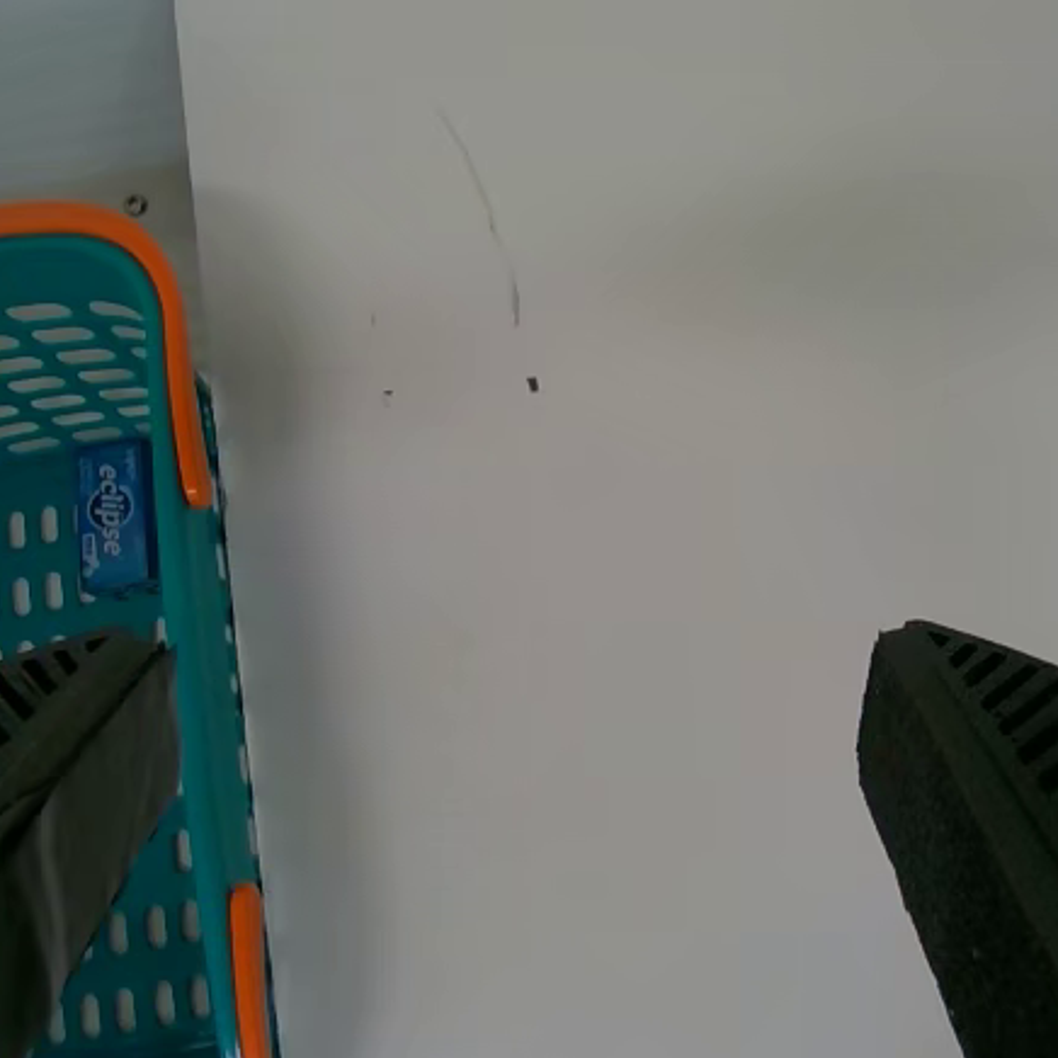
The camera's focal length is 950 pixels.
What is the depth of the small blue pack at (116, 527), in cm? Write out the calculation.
True size ≈ 7.9 cm
Endpoints: (113, 446), (120, 593)
Size in pixels = √((120 − 113)² + (593 − 446)²) = 147 px
Depth = focal length × true size / size in pixels = 950 × 7.9 / 147 = 51.1 cm
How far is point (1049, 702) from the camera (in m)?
0.095
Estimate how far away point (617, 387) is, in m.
0.379
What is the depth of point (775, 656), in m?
0.361
